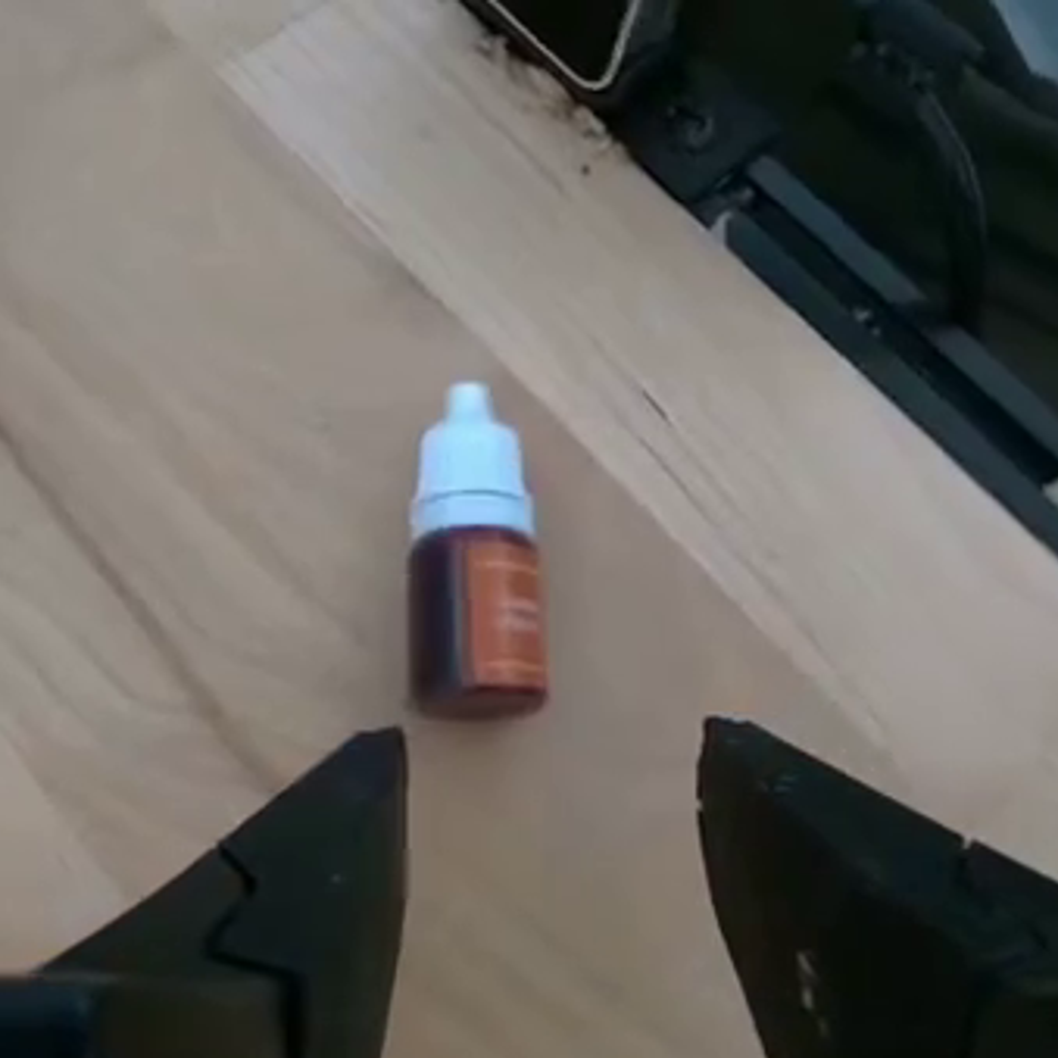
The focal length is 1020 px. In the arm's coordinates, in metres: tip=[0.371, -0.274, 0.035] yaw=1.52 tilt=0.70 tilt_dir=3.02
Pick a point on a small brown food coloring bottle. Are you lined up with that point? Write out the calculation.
Small brown food coloring bottle: at (475, 585)
Going straight down, the gripper lands at: (512, 791)
Error right in the image: about -0.006 m
Error up in the image: about 0.026 m
Image right, in the arm's axes = (cos(yaw), sin(yaw)) = (cos(1.52), sin(1.52)) = (0.051, 0.999)
Image up, in the arm's axes = (-sin(yaw), cos(yaw)) = (-0.999, 0.051)
Move = error right * image right + error up * image up = -0.006 * (0.051, 0.999) + 0.026 * (-0.999, 0.051) = (-0.026, -0.005) m
Target = tip + move = (0.371, -0.274) + (-0.026, -0.005) = (0.345, -0.279) m
Distance to move = sqrt((-0.026)^2 + (-0.005)^2) = 0.026 m
Lined up (within 0.02 m)? 0.026 >= 0.02, so no
